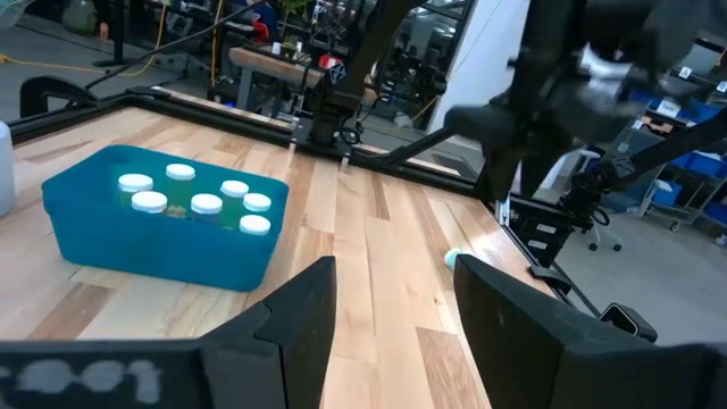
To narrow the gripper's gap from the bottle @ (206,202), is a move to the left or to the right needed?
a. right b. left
b.

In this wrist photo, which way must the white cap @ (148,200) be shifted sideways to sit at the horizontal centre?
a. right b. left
a.

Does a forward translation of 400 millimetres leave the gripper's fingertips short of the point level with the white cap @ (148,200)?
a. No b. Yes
a.

